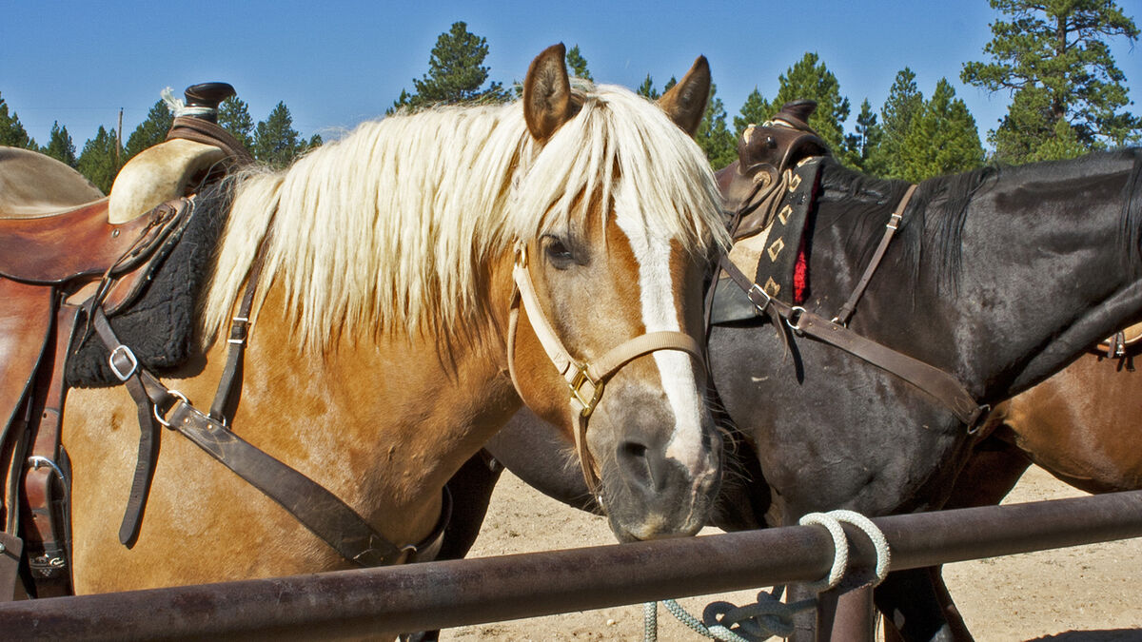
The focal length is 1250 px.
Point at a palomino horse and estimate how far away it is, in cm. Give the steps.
Pixel: (433, 328)
Edge pixels: (72, 520), (712, 186)
Apparent size = √((712 − 72)² + (520 − 186)²) = 722 px
True size ≈ 100.0 cm
Depth = focal length × true size / apparent size = 1250 × 100.0 / 722 = 173.1 cm
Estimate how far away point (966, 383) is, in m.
2.384
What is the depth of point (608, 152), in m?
1.640
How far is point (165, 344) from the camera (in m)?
1.727
